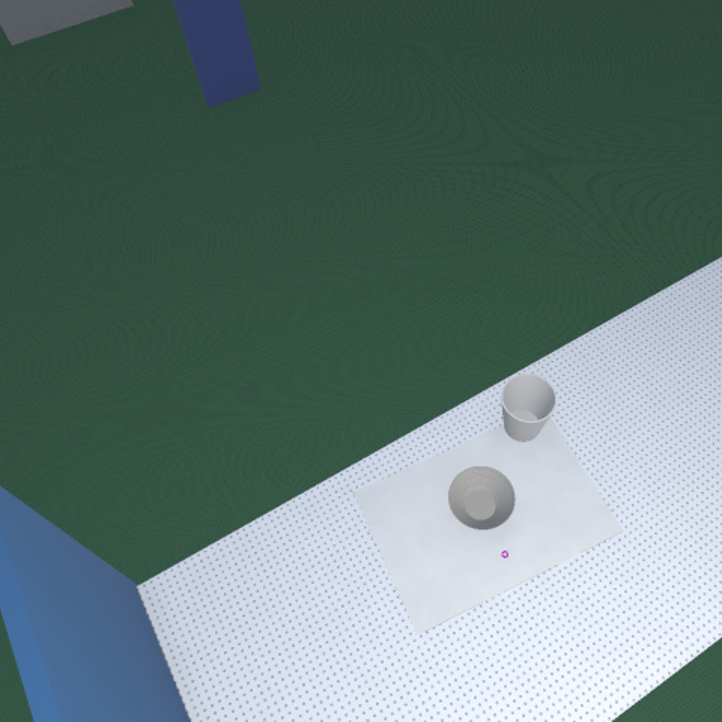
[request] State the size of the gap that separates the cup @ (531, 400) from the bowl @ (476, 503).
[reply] Around 73 mm
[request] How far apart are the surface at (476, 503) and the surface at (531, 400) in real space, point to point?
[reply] Around 196 mm
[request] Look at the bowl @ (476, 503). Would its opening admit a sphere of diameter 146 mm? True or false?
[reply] False
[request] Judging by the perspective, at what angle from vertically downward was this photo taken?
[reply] Around 32°
